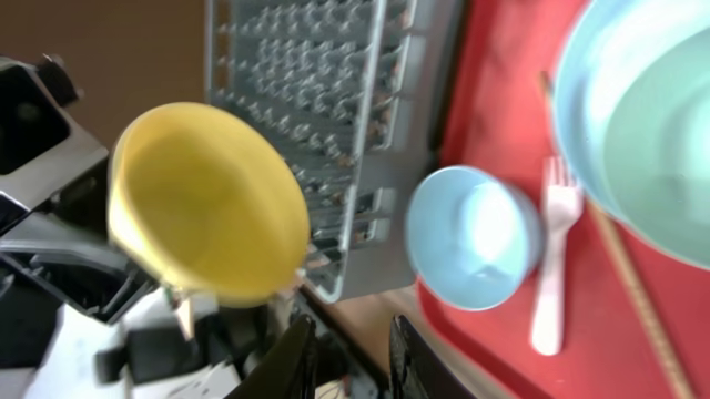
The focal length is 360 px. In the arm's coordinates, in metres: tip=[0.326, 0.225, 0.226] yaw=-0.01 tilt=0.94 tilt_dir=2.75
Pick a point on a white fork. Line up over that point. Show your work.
White fork: at (563, 200)
Going straight down, the gripper lands at: (629, 224)
Offset right in the picture ≈ -0.041 m
Offset up in the picture ≈ 0.013 m
Picture right, in the arm's axes = (cos(yaw), sin(yaw)) = (cos(-0.01), sin(-0.01)) = (1.000, -0.010)
Picture up, in the arm's axes = (-sin(yaw), cos(yaw)) = (0.010, 1.000)
Move = offset right · picture right + offset up · picture up = -0.041 · (1.000, -0.010) + 0.013 · (0.010, 1.000) = (-0.041, 0.013) m
New position = tip + move = (0.326, 0.225) + (-0.041, 0.013) = (0.285, 0.238) m
Length of the move = √((-0.041)² + 0.013²) = 0.043 m
Lined up to begin with (within 0.02 m)? 0.043 ≥ 0.02, so no
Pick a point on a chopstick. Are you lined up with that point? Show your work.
Chopstick: at (667, 358)
Going straight down, the gripper lands at: (629, 224)
Offset right in the picture ≈ 0.028 m
Offset up in the picture ≈ -0.082 m
Picture right, in the arm's axes = (cos(yaw), sin(yaw)) = (cos(-0.01), sin(-0.01)) = (1.000, -0.010)
Picture up, in the arm's axes = (-sin(yaw), cos(yaw)) = (0.010, 1.000)
Move = offset right · picture right + offset up · picture up = 0.028 · (1.000, -0.010) + (-0.082) · (0.010, 1.000) = (0.027, -0.082) m
New position = tip + move = (0.326, 0.225) + (0.027, -0.082) = (0.353, 0.143) m
Length of the move = √(0.027² + (-0.082)²) = 0.086 m
Lined up (within 0.02 m)? 0.086 ≥ 0.02, so no
